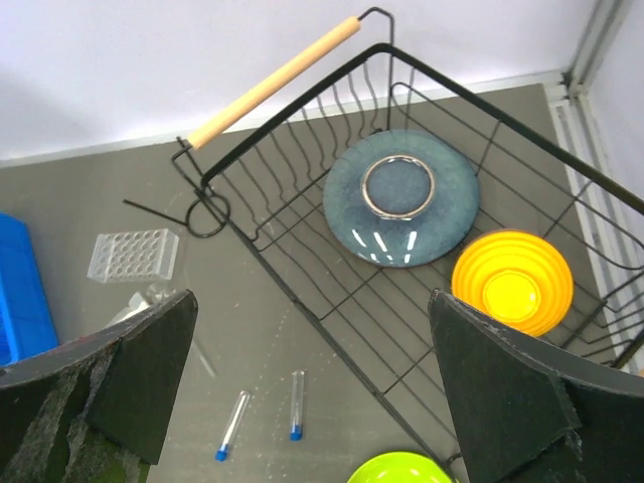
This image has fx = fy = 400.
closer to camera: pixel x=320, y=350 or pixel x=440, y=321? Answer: pixel x=440, y=321
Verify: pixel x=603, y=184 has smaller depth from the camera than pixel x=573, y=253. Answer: yes
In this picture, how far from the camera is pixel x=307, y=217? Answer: 61.4 centimetres
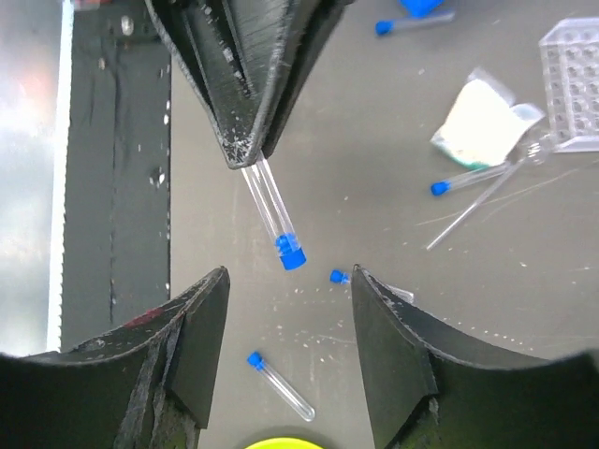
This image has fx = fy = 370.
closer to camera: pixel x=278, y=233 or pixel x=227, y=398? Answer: pixel x=278, y=233
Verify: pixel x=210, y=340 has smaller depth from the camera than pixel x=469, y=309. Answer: yes
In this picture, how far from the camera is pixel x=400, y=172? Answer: 39.8 centimetres
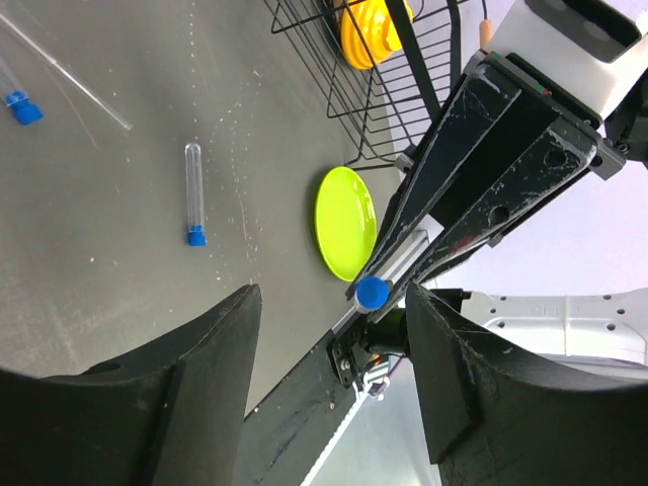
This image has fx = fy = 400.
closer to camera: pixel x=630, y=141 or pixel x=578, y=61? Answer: pixel x=578, y=61
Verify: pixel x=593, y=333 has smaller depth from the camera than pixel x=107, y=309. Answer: no
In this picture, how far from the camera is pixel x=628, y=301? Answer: 39.3 centimetres
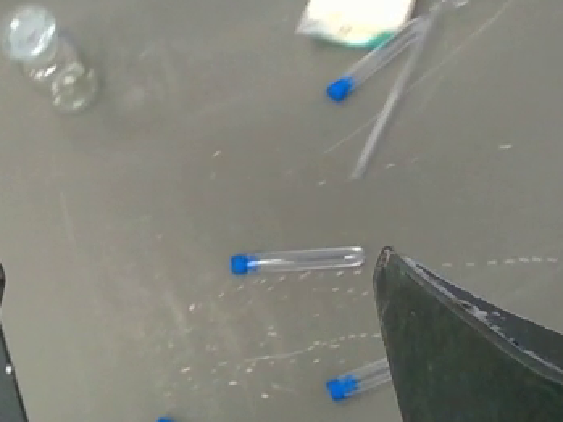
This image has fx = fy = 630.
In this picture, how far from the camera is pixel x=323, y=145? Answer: 45.6 centimetres
